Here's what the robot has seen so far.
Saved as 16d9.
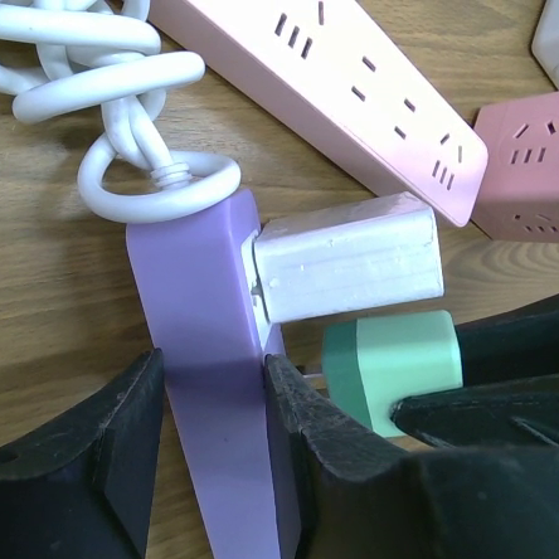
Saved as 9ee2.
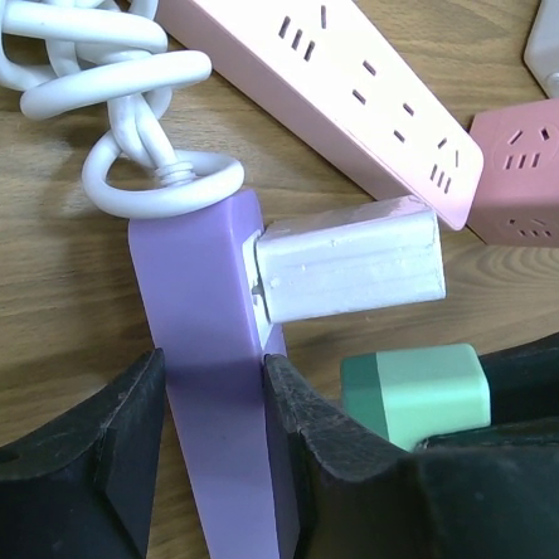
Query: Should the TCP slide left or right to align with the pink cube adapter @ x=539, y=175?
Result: right
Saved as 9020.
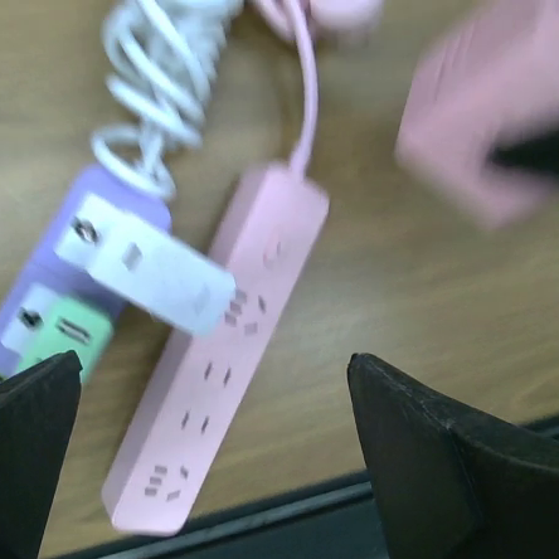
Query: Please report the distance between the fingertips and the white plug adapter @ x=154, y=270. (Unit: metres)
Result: ~0.06 m
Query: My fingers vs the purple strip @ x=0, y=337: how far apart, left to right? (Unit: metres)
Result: 0.11 m left
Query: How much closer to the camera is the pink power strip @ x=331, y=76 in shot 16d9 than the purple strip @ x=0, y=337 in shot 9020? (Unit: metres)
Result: 0.06 m
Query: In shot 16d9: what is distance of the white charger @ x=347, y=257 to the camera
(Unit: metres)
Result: ~0.15 m
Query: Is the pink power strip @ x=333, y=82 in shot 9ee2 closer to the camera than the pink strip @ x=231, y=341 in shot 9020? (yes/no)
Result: yes
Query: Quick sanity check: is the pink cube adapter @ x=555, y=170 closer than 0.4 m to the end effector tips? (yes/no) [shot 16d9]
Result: yes
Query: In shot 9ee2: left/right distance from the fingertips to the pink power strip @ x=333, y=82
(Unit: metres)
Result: 0.04 m right
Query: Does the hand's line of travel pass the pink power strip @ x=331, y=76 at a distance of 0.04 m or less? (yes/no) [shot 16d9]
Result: no
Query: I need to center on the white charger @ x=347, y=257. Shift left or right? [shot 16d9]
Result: right
